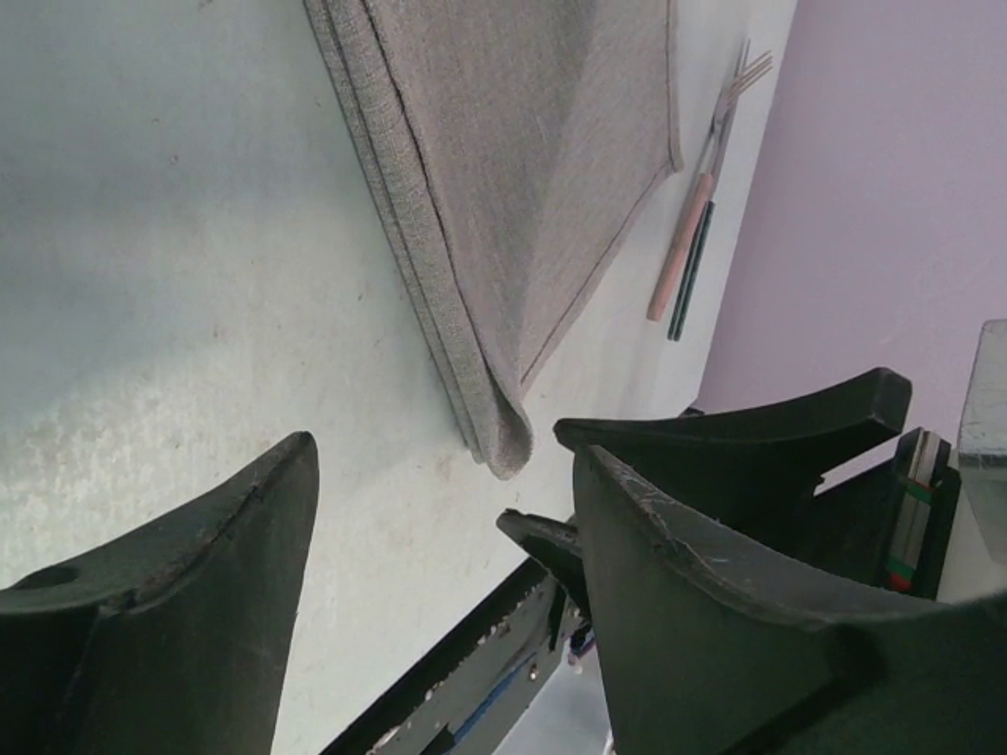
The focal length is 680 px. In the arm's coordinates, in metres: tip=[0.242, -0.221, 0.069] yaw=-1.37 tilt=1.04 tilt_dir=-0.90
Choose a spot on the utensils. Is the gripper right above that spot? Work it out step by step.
Utensils: at (686, 235)
Spot straight below the gripper: (246, 387)
Gap right in the picture ≈ 0.401 m
Gap up in the picture ≈ -0.051 m (measured parallel to the ground, though from here the point appears above the landing spot)
Picture right, in the arm's axes = (cos(yaw), sin(yaw)) = (cos(-1.37), sin(-1.37)) = (0.199, -0.980)
Picture up, in the arm's axes = (-sin(yaw), cos(yaw)) = (0.980, 0.199)
Move = gap right × picture right + gap up × picture up = 0.401 × (0.199, -0.980) + (-0.051) × (0.980, 0.199) = (0.030, -0.403) m
Target = tip + move = (0.242, -0.221) + (0.030, -0.403) = (0.272, -0.624) m
Distance to move = √(0.030² + (-0.403)²) = 0.404 m
Lined up (within 0.02 m)? 0.404 ≥ 0.02, so no
